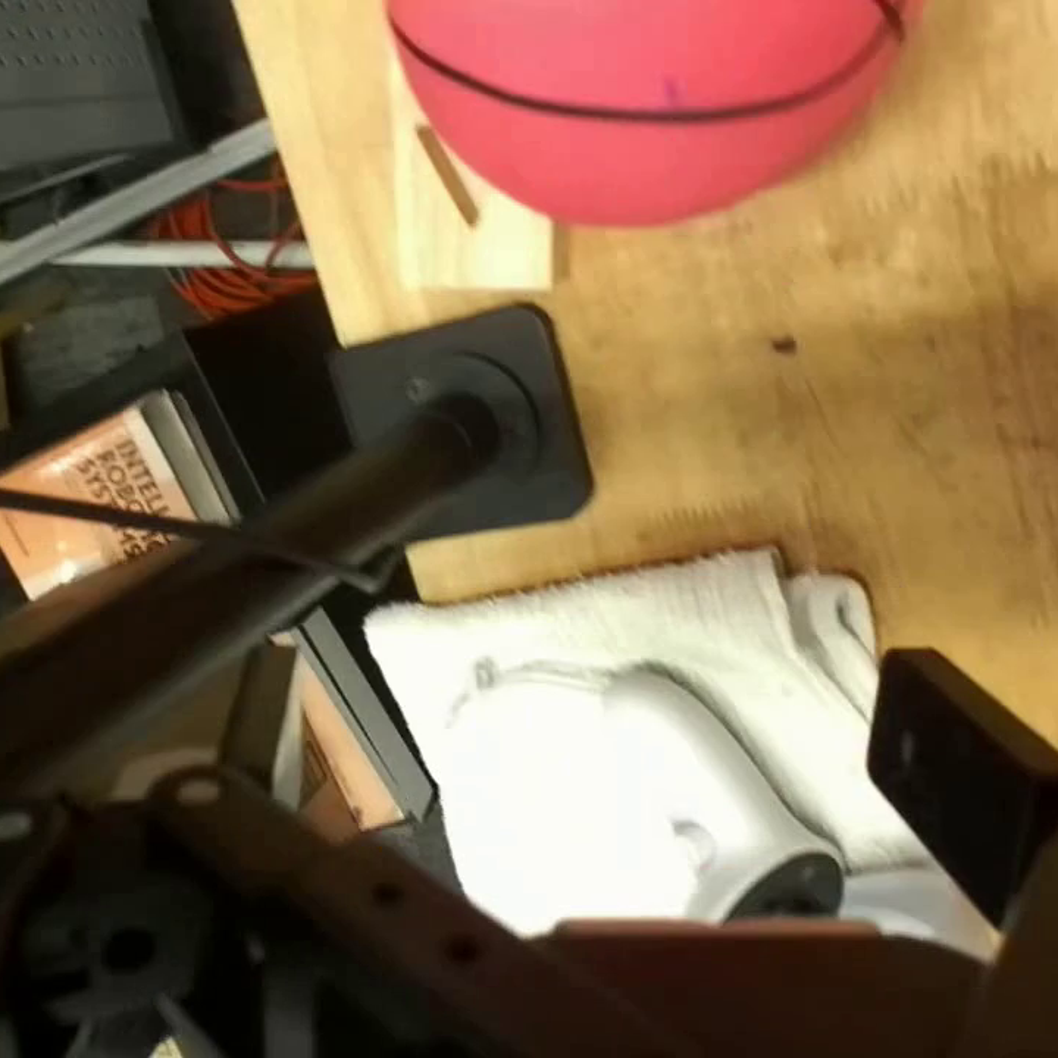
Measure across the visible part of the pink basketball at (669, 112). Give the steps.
True size ~ 9.5 cm
Endpoints: (425, 112), (861, 112)
Size in the image = 861 - 425 = 436 px
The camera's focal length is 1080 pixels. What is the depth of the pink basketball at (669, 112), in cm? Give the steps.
Depth = focal length * true size / size in the image = 1080 * 9.5 / 436 = 23.5 cm
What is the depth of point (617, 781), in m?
0.390
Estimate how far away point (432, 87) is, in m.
0.239
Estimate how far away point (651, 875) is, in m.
0.401
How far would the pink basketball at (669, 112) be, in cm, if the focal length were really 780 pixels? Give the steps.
Depth = focal length * true size / size in the image = 780 * 9.5 / 436 = 17.0 cm
